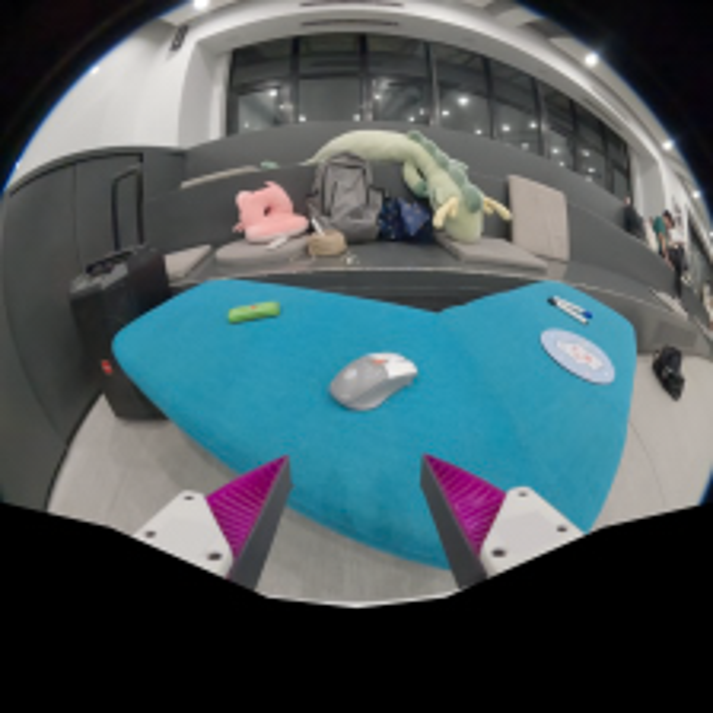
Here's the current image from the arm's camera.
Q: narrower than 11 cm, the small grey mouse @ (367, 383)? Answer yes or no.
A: yes
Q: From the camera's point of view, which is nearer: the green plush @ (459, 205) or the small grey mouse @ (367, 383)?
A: the small grey mouse
